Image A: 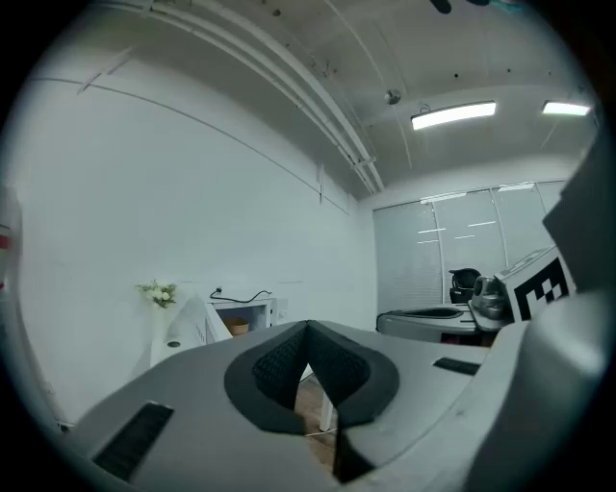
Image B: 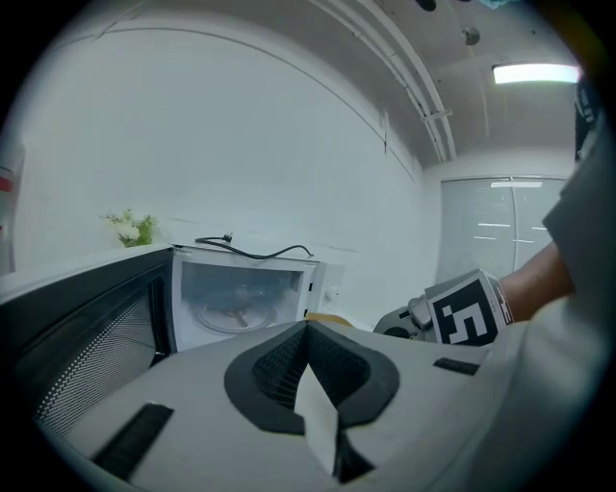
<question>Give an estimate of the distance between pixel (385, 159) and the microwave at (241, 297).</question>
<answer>5.3 ft</answer>
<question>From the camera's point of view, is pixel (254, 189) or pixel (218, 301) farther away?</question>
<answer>pixel (254, 189)</answer>
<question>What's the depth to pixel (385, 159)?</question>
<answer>4.0 ft</answer>
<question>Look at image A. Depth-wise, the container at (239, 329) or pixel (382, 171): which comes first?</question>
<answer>the container at (239, 329)</answer>
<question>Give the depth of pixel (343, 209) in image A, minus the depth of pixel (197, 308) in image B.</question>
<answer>6.7 ft</answer>
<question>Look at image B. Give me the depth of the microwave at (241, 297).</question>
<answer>1.7 ft</answer>
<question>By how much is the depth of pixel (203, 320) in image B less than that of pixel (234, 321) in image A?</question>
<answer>1.6 ft</answer>
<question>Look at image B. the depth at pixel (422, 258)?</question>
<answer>6.4 ft</answer>
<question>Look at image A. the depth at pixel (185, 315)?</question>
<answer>2.1 ft</answer>
